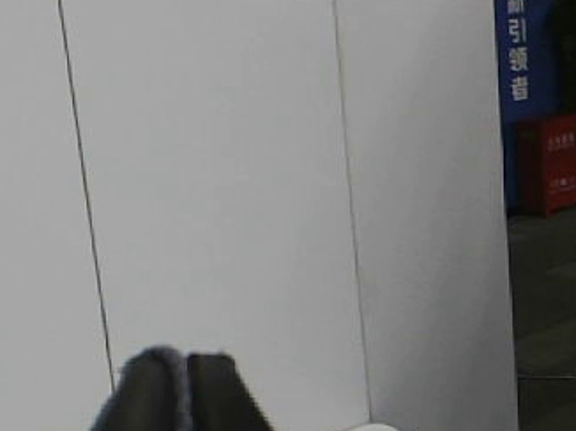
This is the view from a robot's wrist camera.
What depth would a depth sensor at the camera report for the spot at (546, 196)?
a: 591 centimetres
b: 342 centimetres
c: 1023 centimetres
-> a
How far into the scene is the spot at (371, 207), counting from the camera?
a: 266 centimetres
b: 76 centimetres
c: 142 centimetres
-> c
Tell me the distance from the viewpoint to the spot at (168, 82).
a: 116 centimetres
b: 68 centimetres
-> a
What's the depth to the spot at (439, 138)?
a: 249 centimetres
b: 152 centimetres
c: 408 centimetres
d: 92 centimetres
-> b
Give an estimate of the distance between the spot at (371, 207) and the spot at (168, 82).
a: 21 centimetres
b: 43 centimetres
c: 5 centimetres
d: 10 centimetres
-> b
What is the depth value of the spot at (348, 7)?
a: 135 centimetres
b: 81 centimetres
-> a
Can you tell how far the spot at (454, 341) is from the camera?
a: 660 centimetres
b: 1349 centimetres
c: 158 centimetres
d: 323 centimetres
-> c
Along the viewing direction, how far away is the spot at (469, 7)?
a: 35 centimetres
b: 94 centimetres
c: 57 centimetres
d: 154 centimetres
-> d
